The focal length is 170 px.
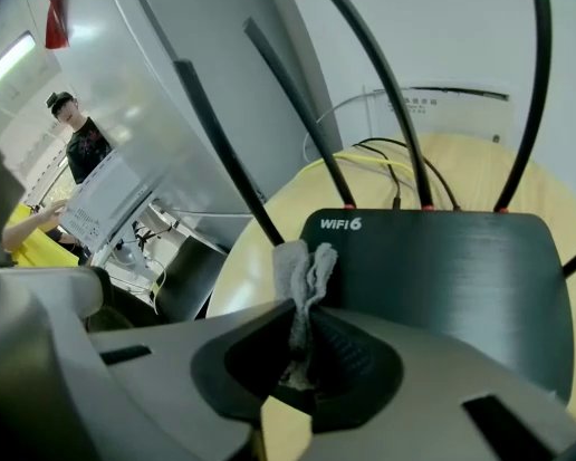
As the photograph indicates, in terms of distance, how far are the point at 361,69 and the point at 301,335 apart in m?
0.47

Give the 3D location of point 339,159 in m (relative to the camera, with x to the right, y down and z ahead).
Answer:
(0.099, -0.137, 0.295)

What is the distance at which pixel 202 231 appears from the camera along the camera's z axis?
0.69 meters

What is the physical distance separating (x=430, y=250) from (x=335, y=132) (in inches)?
20.03

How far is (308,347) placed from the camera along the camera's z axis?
10.3 centimetres

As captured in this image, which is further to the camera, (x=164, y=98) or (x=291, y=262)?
(x=164, y=98)

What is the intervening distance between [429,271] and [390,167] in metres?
0.19

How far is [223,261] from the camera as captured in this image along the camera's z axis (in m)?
0.62

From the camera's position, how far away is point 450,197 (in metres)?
0.15

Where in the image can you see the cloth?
(306, 265)

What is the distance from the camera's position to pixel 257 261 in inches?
9.41

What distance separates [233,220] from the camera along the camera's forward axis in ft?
1.44

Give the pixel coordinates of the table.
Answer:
(472, 172)

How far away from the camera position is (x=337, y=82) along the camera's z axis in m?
0.30

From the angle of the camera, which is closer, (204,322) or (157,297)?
(204,322)

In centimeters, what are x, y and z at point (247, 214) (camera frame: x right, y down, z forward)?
(-9.5, -3.6, 38.9)

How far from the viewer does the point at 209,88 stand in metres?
0.23

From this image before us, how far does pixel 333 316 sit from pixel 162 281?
0.91 metres

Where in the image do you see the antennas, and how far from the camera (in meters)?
[386, 73], 0.070 meters

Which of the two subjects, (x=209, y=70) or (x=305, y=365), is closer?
(x=305, y=365)
